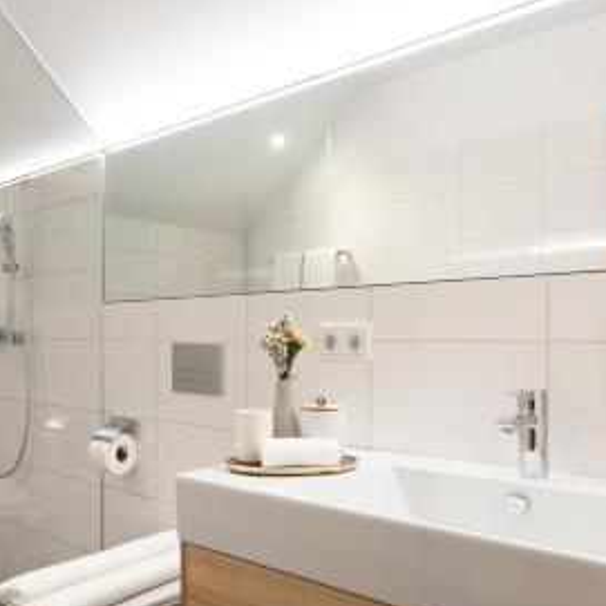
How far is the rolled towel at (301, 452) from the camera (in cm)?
130.6
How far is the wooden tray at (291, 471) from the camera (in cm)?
127.6
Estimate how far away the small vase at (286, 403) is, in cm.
148.8
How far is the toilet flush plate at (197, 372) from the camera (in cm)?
185.8
